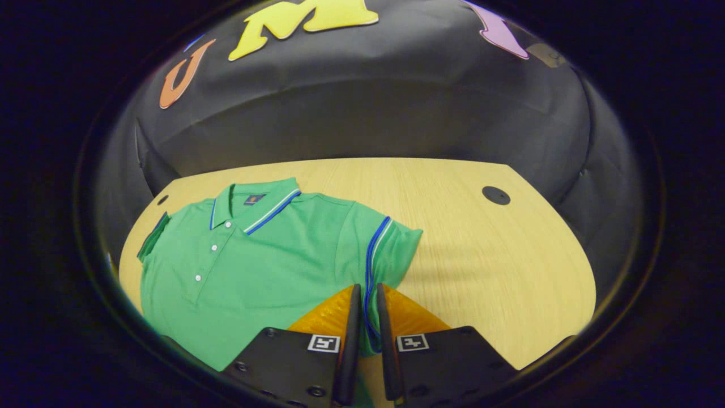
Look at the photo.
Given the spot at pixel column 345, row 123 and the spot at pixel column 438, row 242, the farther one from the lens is the spot at pixel column 345, row 123.
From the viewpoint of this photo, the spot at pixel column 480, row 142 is 32.6 cm away.
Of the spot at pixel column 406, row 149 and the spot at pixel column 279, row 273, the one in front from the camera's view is the spot at pixel column 279, row 273.
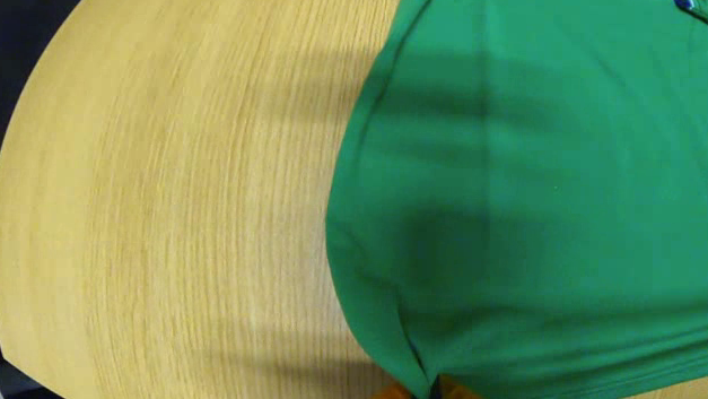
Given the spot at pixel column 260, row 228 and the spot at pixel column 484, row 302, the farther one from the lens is the spot at pixel column 260, row 228.
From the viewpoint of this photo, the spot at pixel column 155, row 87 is 21.5 cm away.
